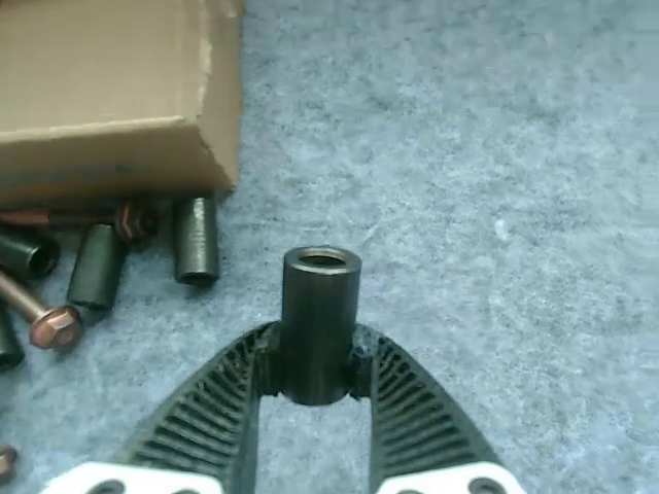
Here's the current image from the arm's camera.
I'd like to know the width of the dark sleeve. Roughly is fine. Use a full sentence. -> Measured across, the dark sleeve comes to 17 mm.
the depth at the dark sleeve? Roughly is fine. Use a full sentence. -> From the lens, the dark sleeve is about 104 mm away.
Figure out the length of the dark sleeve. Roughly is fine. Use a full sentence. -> The longest measurement of the dark sleeve is around 37 mm.
